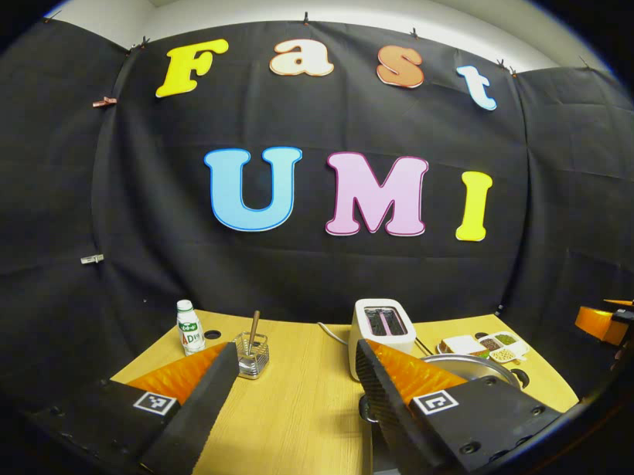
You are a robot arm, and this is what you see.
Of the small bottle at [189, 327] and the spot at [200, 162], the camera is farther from the spot at [200, 162].
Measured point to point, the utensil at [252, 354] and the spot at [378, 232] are 577mm apart.
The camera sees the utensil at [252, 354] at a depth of 483mm.
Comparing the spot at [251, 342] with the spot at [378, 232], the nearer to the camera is the spot at [251, 342].
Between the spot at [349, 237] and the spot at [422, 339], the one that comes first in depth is the spot at [422, 339].
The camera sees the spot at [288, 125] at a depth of 772mm.
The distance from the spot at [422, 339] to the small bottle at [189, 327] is 640mm.
